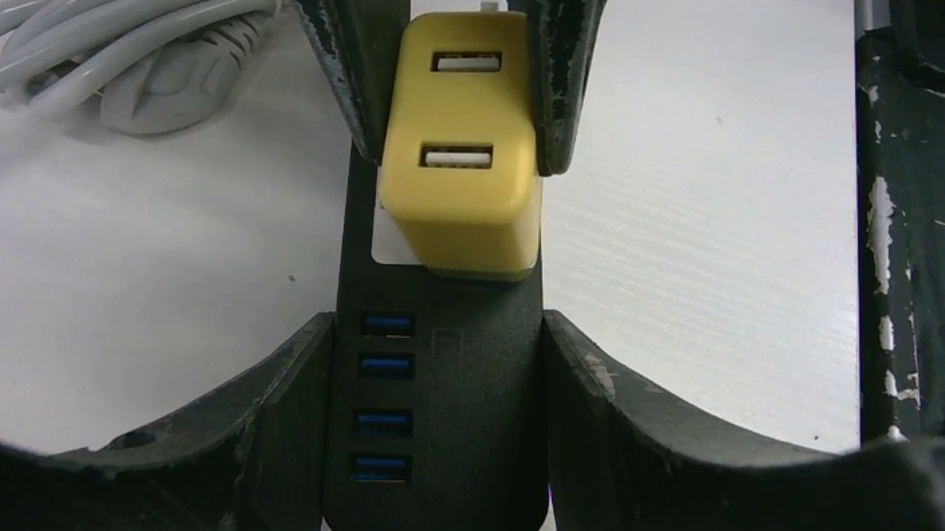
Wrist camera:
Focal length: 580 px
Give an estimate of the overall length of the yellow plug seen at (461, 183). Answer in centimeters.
5.2
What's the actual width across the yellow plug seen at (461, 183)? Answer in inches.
1.0
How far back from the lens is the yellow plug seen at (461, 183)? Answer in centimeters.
9.5
